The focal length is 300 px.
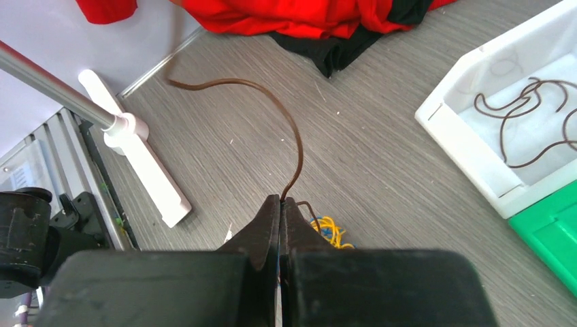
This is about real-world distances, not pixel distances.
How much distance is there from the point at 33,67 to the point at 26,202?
0.468 ft

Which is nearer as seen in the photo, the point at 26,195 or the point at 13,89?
the point at 26,195

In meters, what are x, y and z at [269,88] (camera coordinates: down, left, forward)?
(-0.107, 0.021, 0.398)

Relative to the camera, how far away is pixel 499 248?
9.69 inches

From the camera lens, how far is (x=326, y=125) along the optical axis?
1.138 feet

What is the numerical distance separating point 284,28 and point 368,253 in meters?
0.427

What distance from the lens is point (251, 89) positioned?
1.335 feet

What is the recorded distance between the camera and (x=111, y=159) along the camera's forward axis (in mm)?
434

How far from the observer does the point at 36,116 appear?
1.670ft

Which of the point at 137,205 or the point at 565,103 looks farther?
the point at 137,205

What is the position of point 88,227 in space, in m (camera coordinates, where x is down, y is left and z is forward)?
(0.079, 0.257, 0.381)

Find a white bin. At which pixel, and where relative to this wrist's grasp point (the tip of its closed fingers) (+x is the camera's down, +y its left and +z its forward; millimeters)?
(469, 153), offset (-30, -160, 99)

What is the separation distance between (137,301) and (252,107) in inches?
14.78

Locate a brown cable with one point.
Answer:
[294,128]

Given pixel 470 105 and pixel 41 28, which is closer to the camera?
pixel 470 105

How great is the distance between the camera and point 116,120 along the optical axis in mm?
398

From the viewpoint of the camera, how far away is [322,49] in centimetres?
34.1

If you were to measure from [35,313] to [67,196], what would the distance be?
14.8 centimetres

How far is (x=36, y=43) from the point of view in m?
0.444
